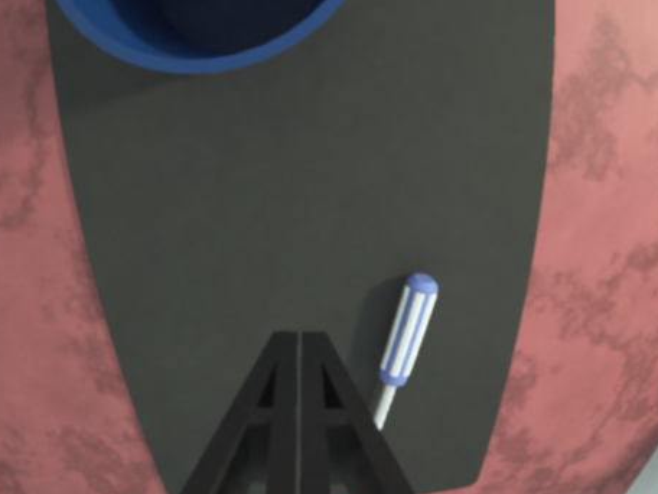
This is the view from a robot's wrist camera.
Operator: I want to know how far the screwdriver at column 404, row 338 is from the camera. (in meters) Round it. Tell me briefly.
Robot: Approximately 0.23 metres.
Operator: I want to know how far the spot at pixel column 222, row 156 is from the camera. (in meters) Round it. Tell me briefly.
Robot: Approximately 0.20 metres.
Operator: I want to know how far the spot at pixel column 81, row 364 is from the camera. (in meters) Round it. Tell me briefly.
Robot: Approximately 0.24 metres.
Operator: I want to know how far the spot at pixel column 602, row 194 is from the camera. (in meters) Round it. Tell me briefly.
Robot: Approximately 0.23 metres.
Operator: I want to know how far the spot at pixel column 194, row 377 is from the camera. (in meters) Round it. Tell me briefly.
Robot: Approximately 0.25 metres.
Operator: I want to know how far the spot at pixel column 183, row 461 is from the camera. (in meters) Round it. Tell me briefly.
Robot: Approximately 0.28 metres.
